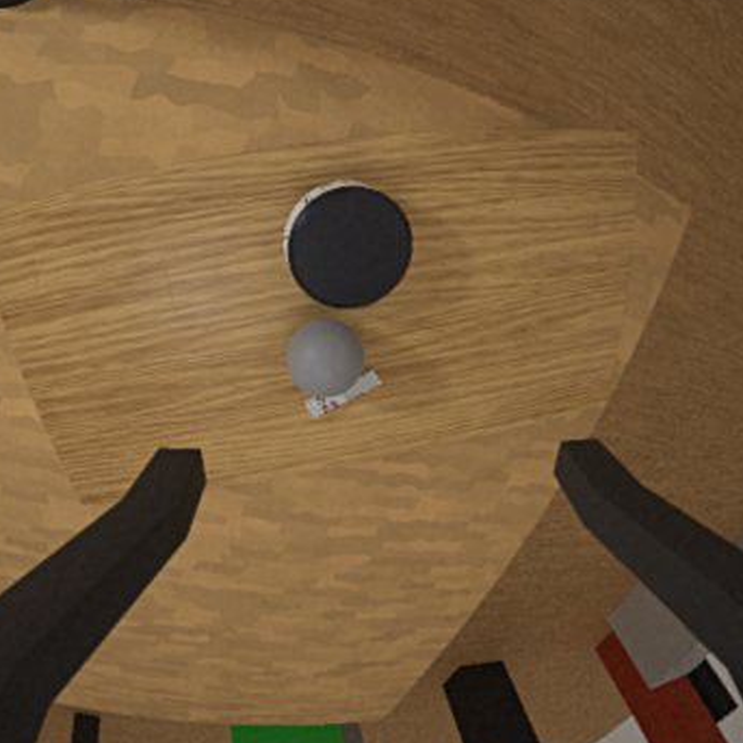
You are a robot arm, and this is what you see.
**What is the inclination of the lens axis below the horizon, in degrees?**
58

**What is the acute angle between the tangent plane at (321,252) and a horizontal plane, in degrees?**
0

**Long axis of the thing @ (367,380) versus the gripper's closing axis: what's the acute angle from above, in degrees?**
26

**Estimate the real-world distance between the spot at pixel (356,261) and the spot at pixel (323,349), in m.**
0.06

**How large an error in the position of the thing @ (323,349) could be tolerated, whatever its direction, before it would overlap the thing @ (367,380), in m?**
0.02

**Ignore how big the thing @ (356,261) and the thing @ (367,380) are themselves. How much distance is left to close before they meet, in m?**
0.06

